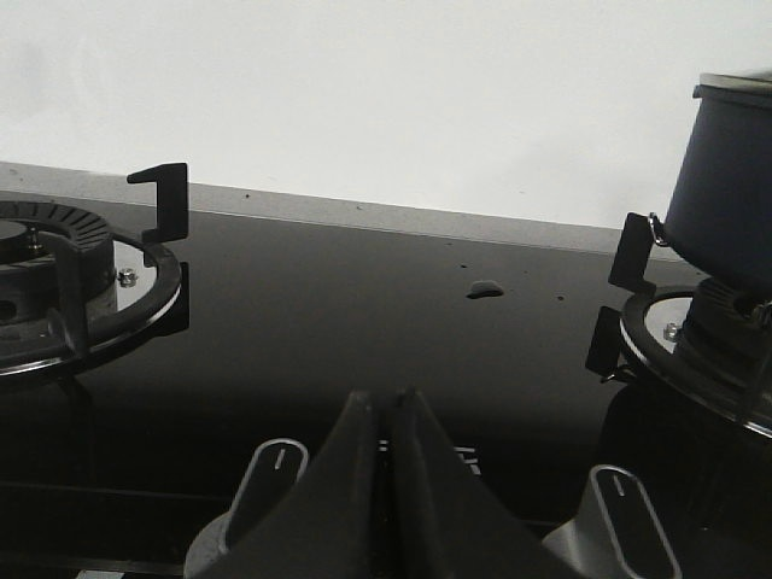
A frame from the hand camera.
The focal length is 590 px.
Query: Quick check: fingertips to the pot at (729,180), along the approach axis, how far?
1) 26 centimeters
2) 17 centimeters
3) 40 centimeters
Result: 2)
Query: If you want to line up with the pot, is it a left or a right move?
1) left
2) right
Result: 2)
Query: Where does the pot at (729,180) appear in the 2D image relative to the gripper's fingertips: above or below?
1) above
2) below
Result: 1)
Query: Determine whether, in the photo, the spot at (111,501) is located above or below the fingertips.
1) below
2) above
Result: 1)
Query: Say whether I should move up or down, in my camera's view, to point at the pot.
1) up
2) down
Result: 1)
